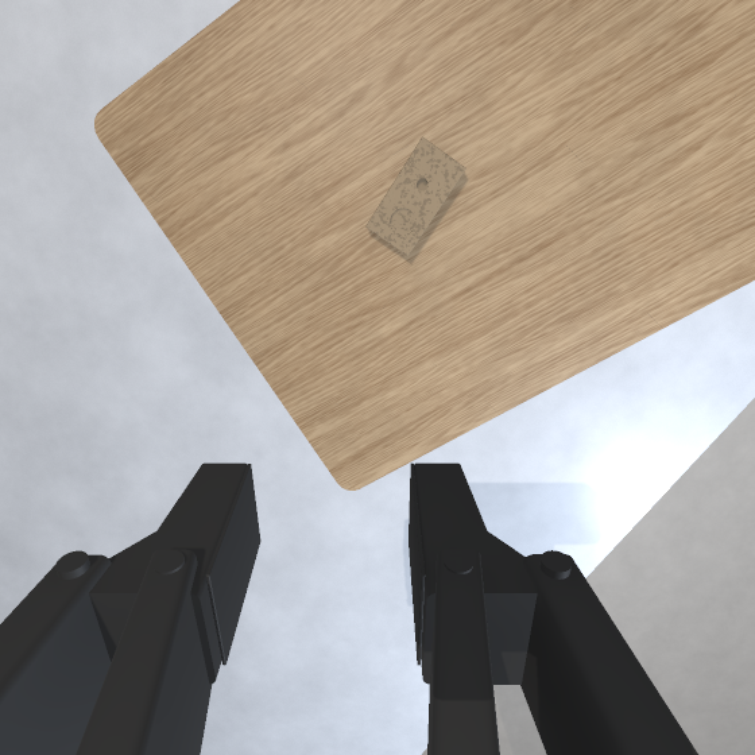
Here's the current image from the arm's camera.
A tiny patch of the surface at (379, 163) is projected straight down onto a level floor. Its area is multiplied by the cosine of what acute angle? 0°
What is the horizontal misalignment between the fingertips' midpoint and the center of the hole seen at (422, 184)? 9cm
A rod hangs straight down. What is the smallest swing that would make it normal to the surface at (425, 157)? 0°
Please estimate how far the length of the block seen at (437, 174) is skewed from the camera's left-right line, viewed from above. 56°
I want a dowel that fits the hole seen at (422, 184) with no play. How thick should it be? 1cm
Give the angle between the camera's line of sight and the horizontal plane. 73°
